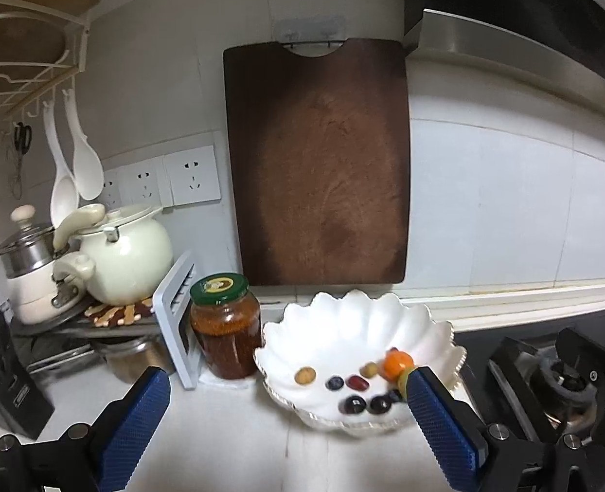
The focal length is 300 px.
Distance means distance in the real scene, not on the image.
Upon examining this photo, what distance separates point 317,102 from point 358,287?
1.032 feet

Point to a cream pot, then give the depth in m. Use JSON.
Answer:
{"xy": [123, 261], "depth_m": 0.353}

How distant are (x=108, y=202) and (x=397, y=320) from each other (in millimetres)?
559

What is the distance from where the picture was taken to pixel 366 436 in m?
0.30

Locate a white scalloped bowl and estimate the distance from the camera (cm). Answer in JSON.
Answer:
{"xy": [354, 324], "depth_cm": 49.2}

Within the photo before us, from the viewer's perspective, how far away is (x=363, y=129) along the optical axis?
405mm

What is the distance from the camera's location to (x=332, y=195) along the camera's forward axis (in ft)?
1.44

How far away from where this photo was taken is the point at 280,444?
301mm

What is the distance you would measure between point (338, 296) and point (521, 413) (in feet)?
1.19

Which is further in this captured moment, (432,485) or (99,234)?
(99,234)

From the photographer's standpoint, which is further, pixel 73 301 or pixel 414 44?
pixel 73 301

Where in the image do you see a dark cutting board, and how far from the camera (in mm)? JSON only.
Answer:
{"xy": [315, 163], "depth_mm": 425}

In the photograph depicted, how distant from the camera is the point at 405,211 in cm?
43.9

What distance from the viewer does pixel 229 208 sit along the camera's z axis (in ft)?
1.58

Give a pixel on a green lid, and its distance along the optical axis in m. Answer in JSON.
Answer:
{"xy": [219, 288], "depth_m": 0.385}

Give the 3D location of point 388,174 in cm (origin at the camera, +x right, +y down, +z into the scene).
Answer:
(12.7, -10.8, 42.3)

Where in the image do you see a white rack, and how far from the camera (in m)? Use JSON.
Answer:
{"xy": [174, 314], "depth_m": 0.359}

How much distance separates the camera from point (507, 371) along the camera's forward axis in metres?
0.33

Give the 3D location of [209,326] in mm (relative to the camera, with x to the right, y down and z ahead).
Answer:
(-122, 104, 368)

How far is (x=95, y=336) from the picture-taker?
330 millimetres

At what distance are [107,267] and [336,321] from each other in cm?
36.9
